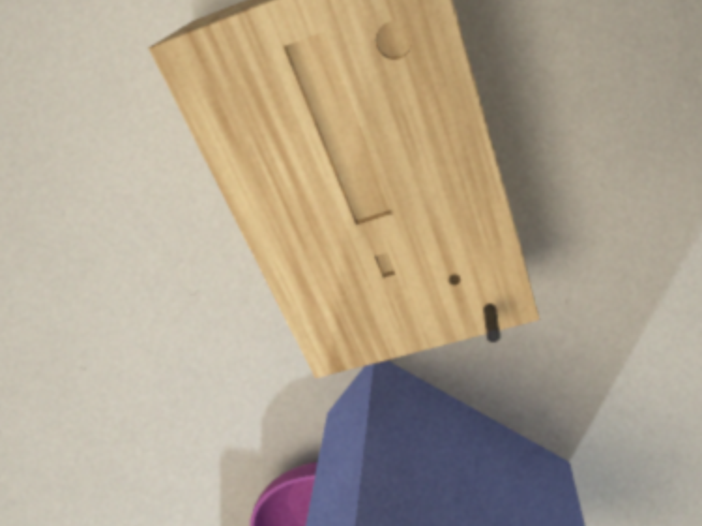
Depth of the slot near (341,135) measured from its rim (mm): 5 millimeters
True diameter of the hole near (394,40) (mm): 14 millimeters
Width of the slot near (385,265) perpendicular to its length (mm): 6 millimeters
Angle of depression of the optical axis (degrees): 62°
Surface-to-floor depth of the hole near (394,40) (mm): 4 millimeters
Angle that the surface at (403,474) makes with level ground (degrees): 90°
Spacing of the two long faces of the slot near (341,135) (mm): 18 millimeters
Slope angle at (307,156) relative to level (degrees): 0°
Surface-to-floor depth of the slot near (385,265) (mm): 5 millimeters
